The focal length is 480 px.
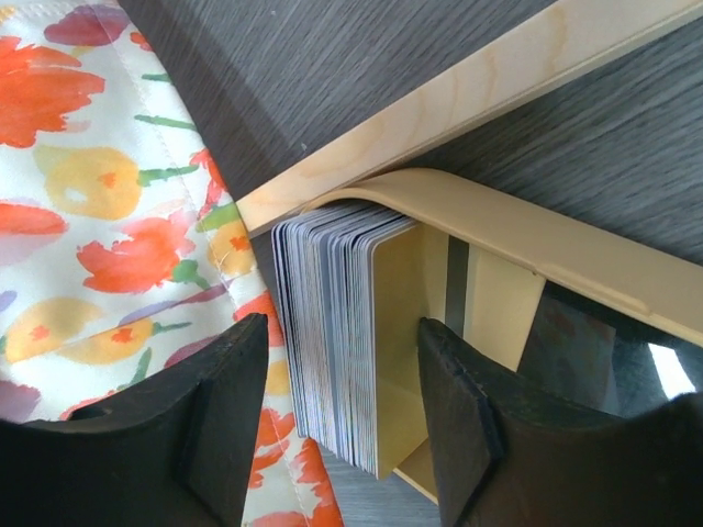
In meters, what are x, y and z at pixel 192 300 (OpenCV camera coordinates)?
(-0.058, 0.013, 0.173)

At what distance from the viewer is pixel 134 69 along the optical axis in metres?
0.187

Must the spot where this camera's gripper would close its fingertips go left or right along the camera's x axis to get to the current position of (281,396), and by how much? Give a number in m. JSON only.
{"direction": "left", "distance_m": 0.023}

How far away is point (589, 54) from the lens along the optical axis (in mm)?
89

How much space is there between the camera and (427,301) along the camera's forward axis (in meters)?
0.145

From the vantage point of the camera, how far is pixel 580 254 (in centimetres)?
12.2

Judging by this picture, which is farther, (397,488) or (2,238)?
(397,488)

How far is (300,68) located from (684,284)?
0.153 metres

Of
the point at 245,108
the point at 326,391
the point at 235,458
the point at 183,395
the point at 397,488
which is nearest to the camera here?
the point at 183,395

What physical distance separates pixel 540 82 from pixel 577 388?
0.105m

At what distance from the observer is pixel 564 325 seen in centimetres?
15.1

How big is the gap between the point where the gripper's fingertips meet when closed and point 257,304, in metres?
0.045

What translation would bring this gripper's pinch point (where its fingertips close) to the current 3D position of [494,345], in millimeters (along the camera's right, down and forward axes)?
(53, 10, 16)

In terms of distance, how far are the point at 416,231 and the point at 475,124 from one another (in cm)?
3.2

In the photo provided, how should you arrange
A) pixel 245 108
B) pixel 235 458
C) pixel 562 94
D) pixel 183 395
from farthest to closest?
pixel 245 108 > pixel 562 94 > pixel 235 458 > pixel 183 395

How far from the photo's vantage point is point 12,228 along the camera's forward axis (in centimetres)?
15.4

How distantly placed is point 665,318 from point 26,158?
7.64 inches

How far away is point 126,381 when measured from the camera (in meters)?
0.159

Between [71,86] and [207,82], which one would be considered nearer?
[71,86]

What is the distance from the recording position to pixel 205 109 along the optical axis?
0.242 metres

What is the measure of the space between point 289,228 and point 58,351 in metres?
0.085

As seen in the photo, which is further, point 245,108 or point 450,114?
point 245,108

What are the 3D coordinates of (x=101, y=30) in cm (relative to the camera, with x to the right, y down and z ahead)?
(-10.0, -9.3, 18.7)

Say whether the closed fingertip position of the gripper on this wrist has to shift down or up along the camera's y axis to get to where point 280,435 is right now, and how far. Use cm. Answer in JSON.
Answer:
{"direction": "down", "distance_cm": 4.6}

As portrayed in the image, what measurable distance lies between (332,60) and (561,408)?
152mm

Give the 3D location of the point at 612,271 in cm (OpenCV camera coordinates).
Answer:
(6.4, 0.2, 11.6)

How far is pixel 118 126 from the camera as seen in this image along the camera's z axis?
0.583ft
